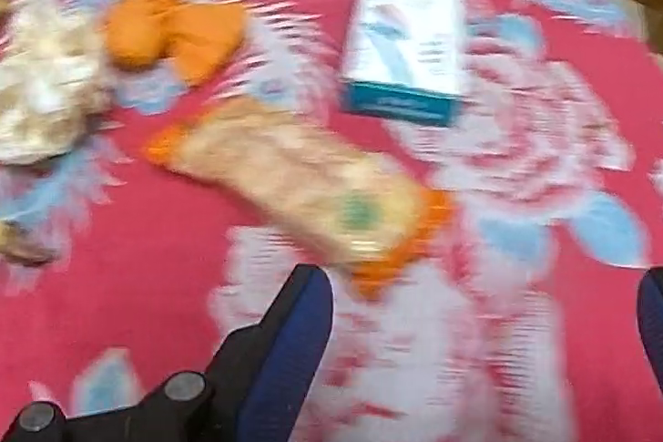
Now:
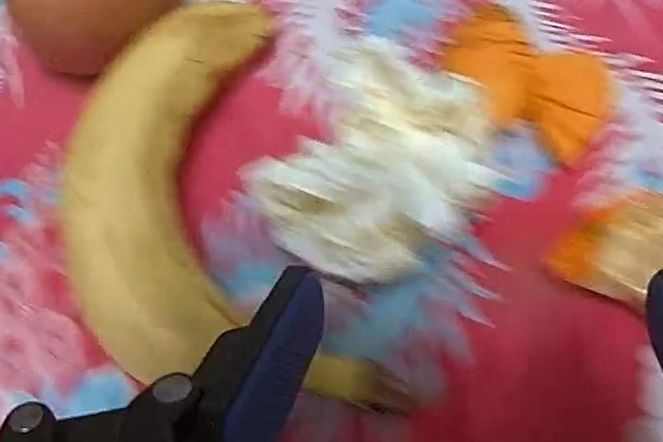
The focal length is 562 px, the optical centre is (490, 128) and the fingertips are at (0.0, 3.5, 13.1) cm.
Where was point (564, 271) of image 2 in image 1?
[160, 155]
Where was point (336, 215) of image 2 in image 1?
out of view
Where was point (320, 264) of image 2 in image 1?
out of view
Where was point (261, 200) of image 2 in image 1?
out of view
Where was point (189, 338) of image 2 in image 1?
out of view
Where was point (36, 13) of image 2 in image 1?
out of view
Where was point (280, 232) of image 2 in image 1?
out of view
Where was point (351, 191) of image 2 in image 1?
[2, 96]
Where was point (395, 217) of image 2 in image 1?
[27, 111]
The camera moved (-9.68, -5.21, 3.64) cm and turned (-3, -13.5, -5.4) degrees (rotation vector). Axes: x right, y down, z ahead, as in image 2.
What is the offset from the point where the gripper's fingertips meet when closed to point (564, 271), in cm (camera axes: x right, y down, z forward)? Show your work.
Match in image 1: (160, 155)
Lens distortion: too large to triangulate
Depth by eye ≈ 16.3 cm
Right of the camera ≈ 2.2 cm
Down from the camera ≈ 4.3 cm
Offset = (right, down, depth) - fingertips = (2.2, 4.3, 16.3) - (0.0, 3.5, 13.1) = (2.2, 0.8, 3.2) cm
Between the fingers? no
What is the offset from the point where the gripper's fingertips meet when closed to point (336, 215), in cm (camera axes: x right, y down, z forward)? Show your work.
Match in image 1: out of view, so can't triangulate
Depth by eye ≈ 14.6 cm
Right of the camera ≈ -4.1 cm
Down from the camera ≈ 2.4 cm
Offset = (right, down, depth) - fingertips = (-4.1, 2.4, 14.6) - (0.0, 3.5, 13.1) = (-4.1, -1.1, 1.5) cm
Between the fingers? no
